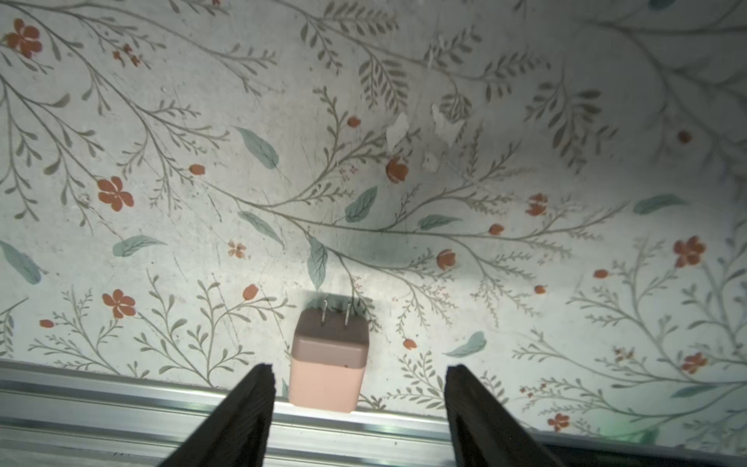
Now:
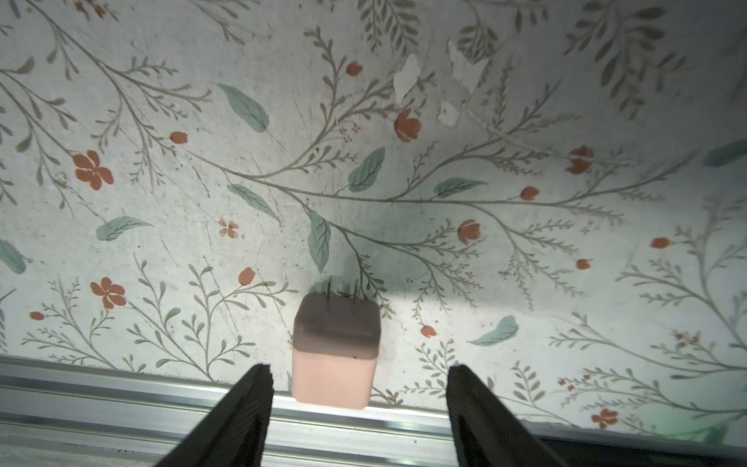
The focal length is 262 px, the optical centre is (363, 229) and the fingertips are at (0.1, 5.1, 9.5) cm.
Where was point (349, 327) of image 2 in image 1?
[341, 339]
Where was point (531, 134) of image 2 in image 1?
[498, 181]
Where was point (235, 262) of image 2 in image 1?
[241, 279]
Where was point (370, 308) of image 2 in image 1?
[360, 323]
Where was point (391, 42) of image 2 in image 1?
[385, 102]
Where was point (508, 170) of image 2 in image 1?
[479, 210]
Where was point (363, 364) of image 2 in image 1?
[353, 373]
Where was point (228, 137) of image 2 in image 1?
[242, 171]
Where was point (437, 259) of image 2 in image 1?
[419, 282]
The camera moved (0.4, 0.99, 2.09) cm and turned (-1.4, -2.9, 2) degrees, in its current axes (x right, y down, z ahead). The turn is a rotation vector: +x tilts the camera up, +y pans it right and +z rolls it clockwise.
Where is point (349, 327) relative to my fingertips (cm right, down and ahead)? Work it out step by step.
In image 1: (341, 339)
Lens distortion: small
Corrected for the turn = (341, 339) rotated by (1.4, 2.9, -2) degrees = (358, 332)
Shift in x = 358 - 349 = 9 px, too small to triangulate
Estimated depth ≈ 12.1 cm
Right of the camera ≈ -0.7 cm
Down from the camera ≈ 4.2 cm
From the fingertips = (right, down, depth) - fingertips = (-0.7, 4.2, 12.1) - (0.1, 5.1, 9.5) = (-0.8, -0.9, 2.6) cm
Would closing now pinch that exact spot? no
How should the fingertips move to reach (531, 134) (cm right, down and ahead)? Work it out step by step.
In image 1: (498, 181)
Lens distortion: small
Corrected for the turn = (498, 181) rotated by (1.4, 2.9, -2) degrees = (514, 168)
Shift in y = 168 - 134 = 34 px
Pixels from centre = 168 - 229 = -61 px
Depth = (focal length · move down - pixels from centre · move ahead) / shift = (262 · 0.99 - (-61) · 2.09) / 34 = (259.38 - (-127.49)) / 34 = 386.87 / 34 = 11.4 cm
Right of the camera ≈ 7.3 cm
Down from the camera ≈ -3.9 cm
From the fingertips = (right, down, depth) - fingertips = (7.3, -3.9, 11.4) - (0.1, 5.1, 9.5) = (7.2, -9.0, 1.9) cm
Would closing now pinch that exact spot? no
